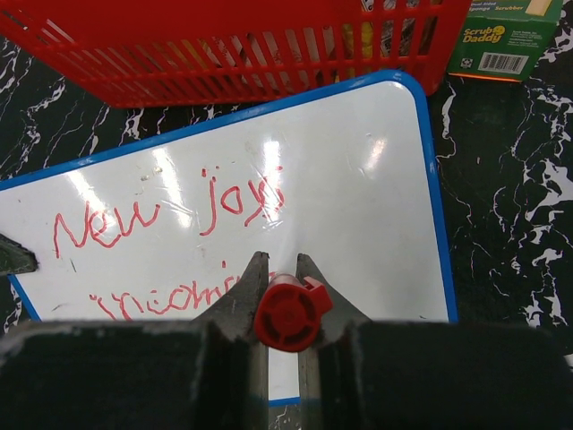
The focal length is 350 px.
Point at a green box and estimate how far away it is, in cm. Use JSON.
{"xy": [506, 35], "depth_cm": 28.4}
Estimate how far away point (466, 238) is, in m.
0.291
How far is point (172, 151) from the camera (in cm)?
21.1
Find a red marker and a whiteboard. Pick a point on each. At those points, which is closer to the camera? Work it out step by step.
Red marker: pixel (291, 309), depth ≈ 7.8 cm
Whiteboard: pixel (141, 230), depth ≈ 23.0 cm
Depths: 7.8 < 23.0
Closer to the camera: red marker
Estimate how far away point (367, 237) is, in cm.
21.2
